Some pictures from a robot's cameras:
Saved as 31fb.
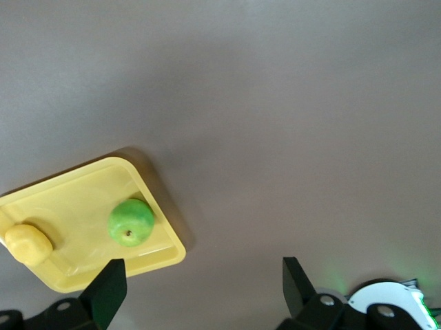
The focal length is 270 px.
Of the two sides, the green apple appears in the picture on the left.
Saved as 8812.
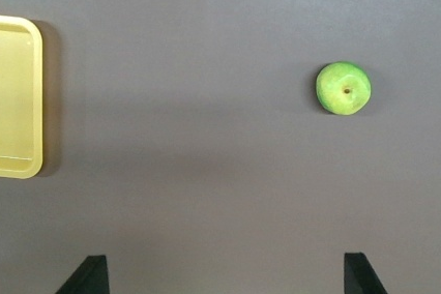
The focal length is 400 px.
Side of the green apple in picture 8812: right.
